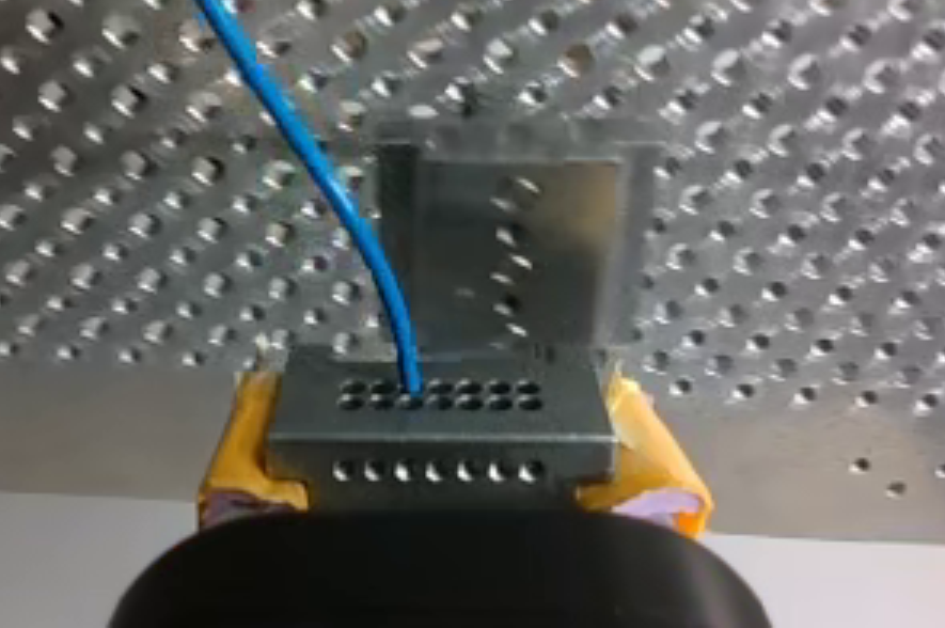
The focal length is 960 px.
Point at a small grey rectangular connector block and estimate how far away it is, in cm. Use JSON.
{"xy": [491, 443], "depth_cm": 11.3}
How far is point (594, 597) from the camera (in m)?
0.075
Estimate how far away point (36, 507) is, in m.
0.360
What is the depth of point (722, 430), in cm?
32.8
